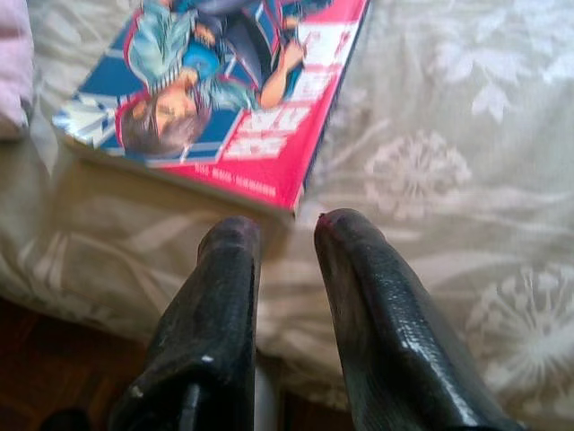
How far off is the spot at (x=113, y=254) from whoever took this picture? Its depth is about 21.7 centimetres.
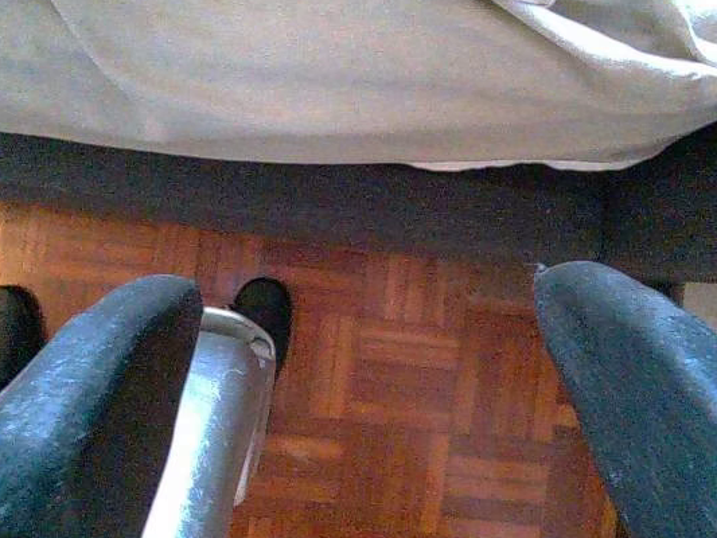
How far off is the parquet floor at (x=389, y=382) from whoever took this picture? Its depth is about 72.2 centimetres.
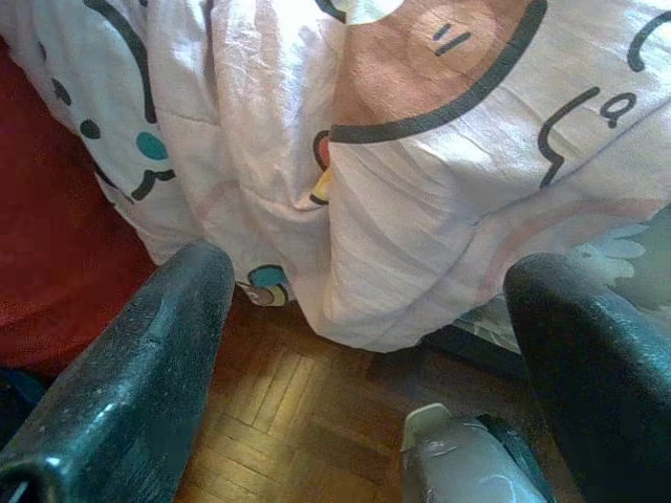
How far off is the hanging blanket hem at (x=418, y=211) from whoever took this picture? Its depth is about 24.8 centimetres.
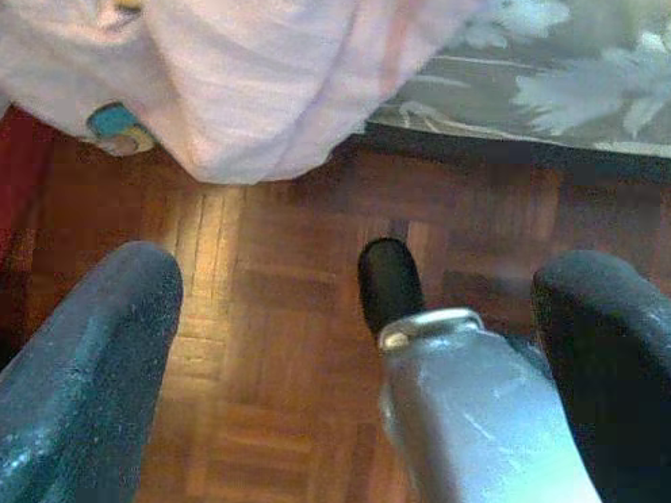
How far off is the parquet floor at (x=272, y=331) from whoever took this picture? Its depth is about 68.1 centimetres.
